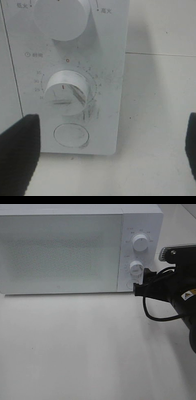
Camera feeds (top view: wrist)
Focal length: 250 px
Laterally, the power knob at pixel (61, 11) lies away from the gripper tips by 3.4 centimetres to the left.
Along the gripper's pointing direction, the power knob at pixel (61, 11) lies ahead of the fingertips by 6.9 centimetres.
